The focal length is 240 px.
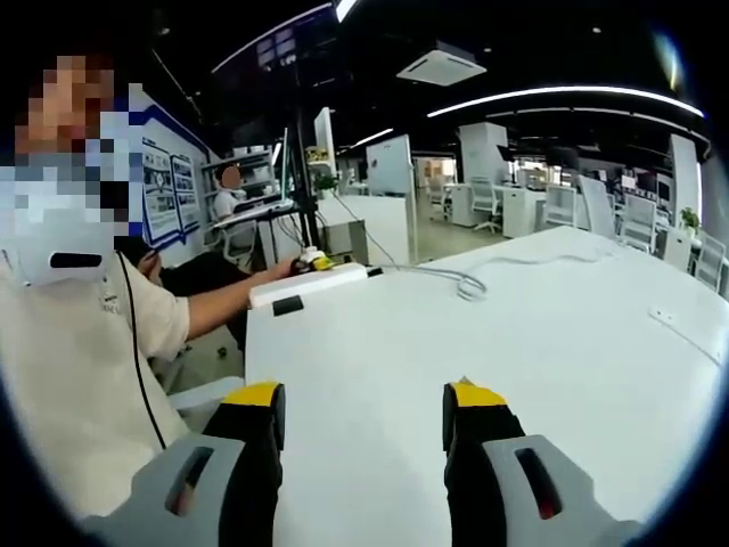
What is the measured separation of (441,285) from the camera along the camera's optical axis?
39.4 centimetres

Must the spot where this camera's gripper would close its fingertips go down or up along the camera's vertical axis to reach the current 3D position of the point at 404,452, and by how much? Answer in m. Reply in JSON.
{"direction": "down", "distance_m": 0.075}

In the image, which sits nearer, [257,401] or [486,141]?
[257,401]

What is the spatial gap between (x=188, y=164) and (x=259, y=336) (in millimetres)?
4190

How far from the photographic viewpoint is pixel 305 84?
22.55 inches

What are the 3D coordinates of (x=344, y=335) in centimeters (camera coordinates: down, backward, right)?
(7.3, -29.4, -2.4)

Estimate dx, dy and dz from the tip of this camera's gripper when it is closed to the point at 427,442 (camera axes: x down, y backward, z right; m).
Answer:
(0.071, -0.020, 0.038)

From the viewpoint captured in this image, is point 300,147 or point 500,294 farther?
point 300,147

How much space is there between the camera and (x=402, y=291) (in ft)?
1.284

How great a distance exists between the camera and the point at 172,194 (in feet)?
7.249

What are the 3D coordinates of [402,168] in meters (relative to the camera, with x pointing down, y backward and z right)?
(-1.068, -2.161, 0.381)

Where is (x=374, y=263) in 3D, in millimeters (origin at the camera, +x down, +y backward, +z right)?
(-114, -2028, 88)

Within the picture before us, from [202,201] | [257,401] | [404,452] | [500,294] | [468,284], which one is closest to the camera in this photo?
[257,401]

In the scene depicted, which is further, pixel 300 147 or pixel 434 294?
pixel 300 147

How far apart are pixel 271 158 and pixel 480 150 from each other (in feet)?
16.236

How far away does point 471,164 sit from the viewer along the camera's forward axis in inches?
208.83

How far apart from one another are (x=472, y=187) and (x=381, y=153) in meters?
2.001

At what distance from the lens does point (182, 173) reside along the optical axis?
2.585 metres

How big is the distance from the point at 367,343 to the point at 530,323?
218 mm

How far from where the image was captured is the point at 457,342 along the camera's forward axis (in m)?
0.255

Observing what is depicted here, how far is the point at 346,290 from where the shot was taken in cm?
41.6

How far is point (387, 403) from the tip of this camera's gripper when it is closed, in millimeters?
85

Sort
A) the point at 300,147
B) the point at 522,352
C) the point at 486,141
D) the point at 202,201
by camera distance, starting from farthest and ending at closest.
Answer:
1. the point at 486,141
2. the point at 202,201
3. the point at 300,147
4. the point at 522,352

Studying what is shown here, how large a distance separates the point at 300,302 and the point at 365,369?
7.49 inches

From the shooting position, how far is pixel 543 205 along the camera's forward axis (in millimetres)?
2695

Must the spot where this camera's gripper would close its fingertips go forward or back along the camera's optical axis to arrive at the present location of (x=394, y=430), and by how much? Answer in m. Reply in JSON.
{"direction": "forward", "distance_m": 0.036}

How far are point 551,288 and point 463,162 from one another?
6.325 metres
